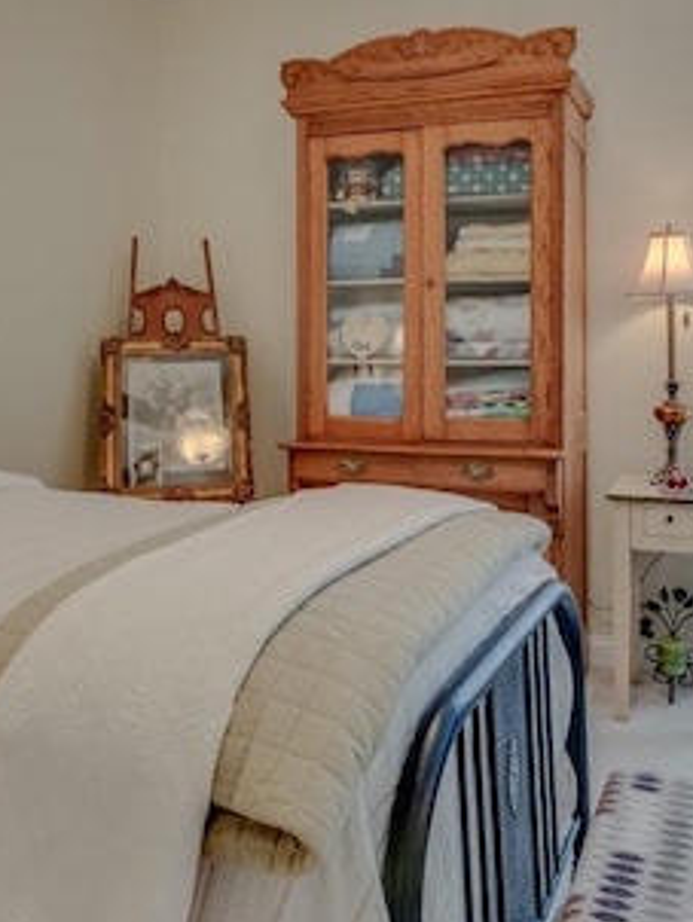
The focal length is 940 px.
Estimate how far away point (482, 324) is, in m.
3.301
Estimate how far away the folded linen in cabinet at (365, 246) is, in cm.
344.5
